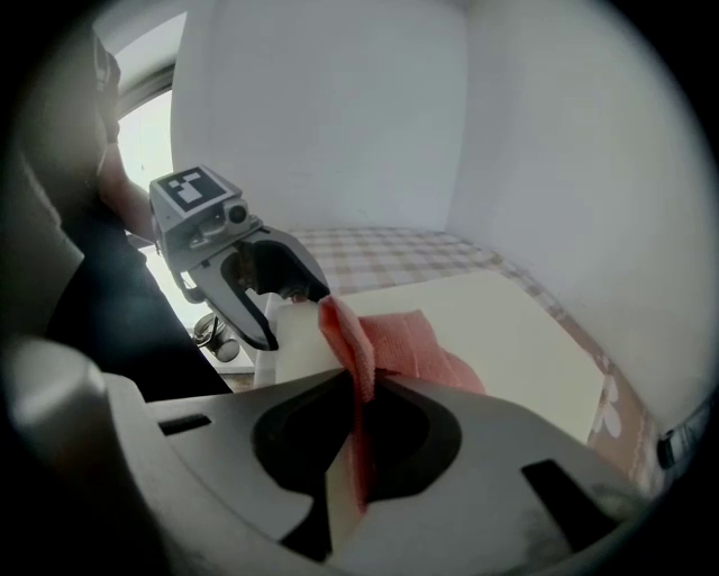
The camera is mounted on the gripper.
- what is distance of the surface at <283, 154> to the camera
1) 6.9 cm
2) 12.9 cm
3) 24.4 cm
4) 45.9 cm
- 4
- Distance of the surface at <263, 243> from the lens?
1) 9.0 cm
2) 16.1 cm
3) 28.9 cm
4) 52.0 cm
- 2
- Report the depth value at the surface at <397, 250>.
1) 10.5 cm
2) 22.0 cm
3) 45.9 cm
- 3
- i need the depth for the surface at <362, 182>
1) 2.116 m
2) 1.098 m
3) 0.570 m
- 3
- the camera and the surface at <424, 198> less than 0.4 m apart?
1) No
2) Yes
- 1
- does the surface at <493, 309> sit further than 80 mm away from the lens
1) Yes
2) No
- 1
